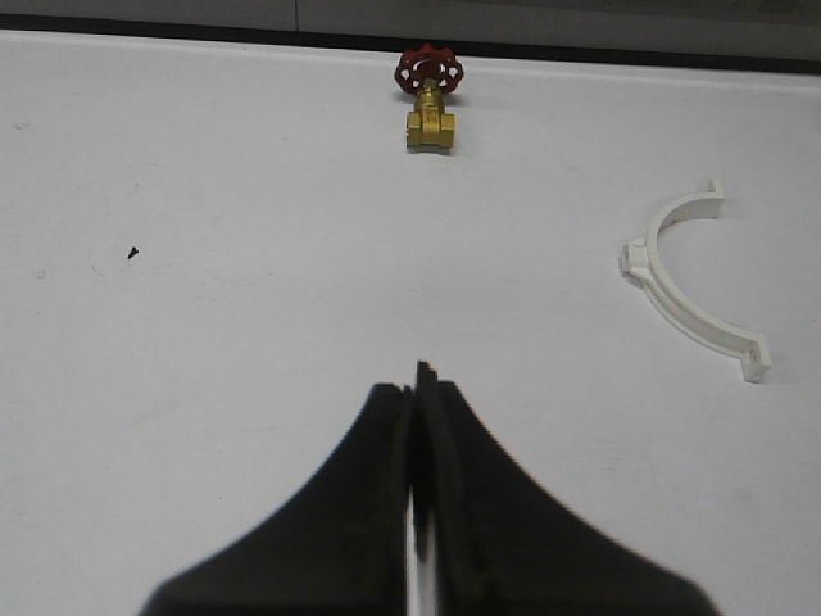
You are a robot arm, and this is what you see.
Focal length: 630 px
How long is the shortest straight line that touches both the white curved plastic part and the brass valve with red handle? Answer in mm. 142
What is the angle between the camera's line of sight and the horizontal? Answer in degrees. 56
